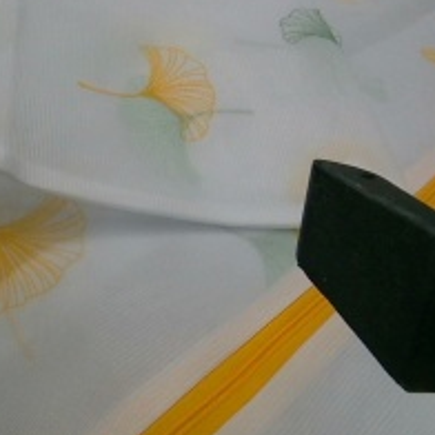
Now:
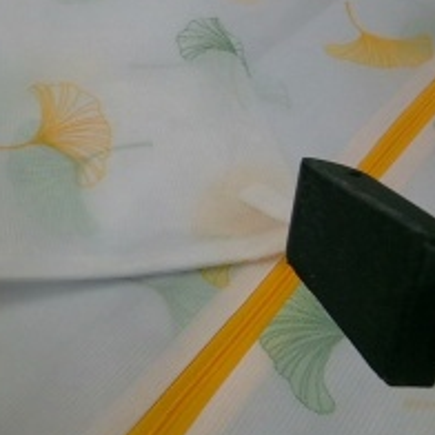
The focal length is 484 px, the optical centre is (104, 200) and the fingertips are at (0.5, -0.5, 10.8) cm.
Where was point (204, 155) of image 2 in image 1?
[303, 129]
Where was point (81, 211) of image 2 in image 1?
[183, 161]
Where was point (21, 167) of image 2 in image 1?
[130, 114]
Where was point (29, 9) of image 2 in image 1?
out of view
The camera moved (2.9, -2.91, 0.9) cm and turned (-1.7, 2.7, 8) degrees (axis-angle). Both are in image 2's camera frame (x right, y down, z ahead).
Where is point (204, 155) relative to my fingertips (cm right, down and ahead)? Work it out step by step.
Match in image 1: (303, 129)
Lens distortion: small
With the camera's turn undone = (303, 129) rotated by (1.7, -2.7, -8) degrees = (265, 91)
Shift in y = 91 − 155 = -64 px
Pixels from centre = 91 − 200 = -109 px
Depth = (focal length × move down − pixels from centre × move ahead) ÷ shift = (484 × (-2.91) − (-109) × 0.9) ÷ (-64) = (-1408.44 − (-98.1)) ÷ (-64) = -1310.34 ÷ (-64) = 20.5 cm
Right of the camera = (x − centre x) × depth ÷ focal length = (204 − 104) × 20.5 ÷ 484 = 4.2 cm
Down from the camera = (y − centre y) × depth ÷ focal length = (155 − 200) × 20.5 ÷ 484 = -1.9 cm
From the fingertips = (right, down, depth) − fingertips = (4.2, -1.9, 20.5) − (0.5, -0.5, 10.8) = (3.7, -1.4, 9.7) cm
Would closing now pinch that exact spot? no
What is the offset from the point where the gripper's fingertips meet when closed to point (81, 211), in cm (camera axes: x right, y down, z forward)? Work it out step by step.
Match in image 1: (183, 161)
Lens distortion: small
With the camera's turn undone = (183, 161) rotated by (1.7, -2.7, -8) degrees = (153, 138)
Shift in y = 138 − 211 = -73 px
Pixels from centre = 138 − 200 = -62 px
Depth = (focal length × move down − pixels from centre × move ahead) ÷ shift = (484 × (-2.91) − (-62) × 0.9) ÷ (-73) = (-1408.44 − (-55.8)) ÷ (-73) = -1352.64 ÷ (-73) = 18.5 cm
Right of the camera = (x − centre x) × depth ÷ focal length = (81 − 104) × 18.5 ÷ 484 = -0.9 cm
Down from the camera = (y − centre y) × depth ÷ focal length = (211 − 200) × 18.5 ÷ 484 = 0.4 cm
From the fingertips = (right, down, depth) − fingertips = (-0.9, 0.4, 18.5) − (0.5, -0.5, 10.8) = (-1.4, 0.9, 7.7) cm
Would closing now pinch that exact spot? no
